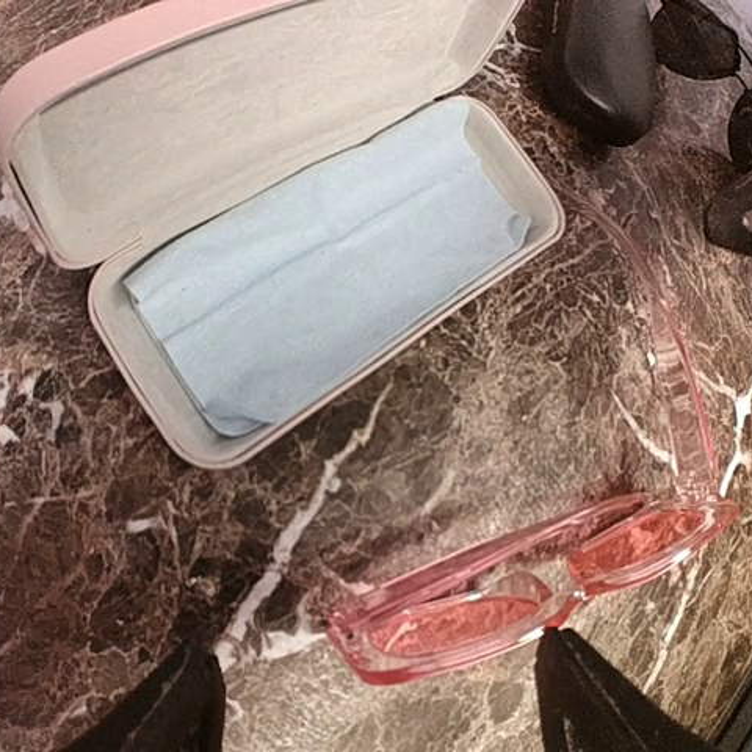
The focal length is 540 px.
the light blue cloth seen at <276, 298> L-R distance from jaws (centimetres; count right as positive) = -3.1
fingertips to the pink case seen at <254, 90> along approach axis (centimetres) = 9.2
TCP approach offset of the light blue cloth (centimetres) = 9.4
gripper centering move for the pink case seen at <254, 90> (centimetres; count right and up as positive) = [-3.5, 10.6]
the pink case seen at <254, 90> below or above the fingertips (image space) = above
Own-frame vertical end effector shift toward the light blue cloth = up
